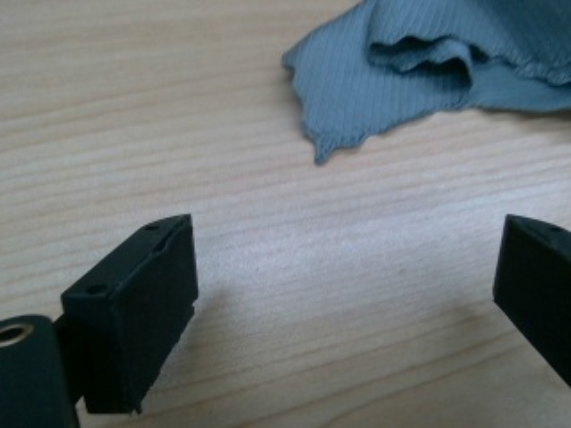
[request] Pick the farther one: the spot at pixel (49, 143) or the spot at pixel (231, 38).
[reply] the spot at pixel (231, 38)
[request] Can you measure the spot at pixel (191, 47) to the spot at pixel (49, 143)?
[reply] 66 mm
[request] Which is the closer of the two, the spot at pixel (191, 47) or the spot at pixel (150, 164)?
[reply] the spot at pixel (150, 164)
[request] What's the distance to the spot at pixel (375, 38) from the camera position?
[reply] 142 mm
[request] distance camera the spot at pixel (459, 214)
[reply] 118 mm
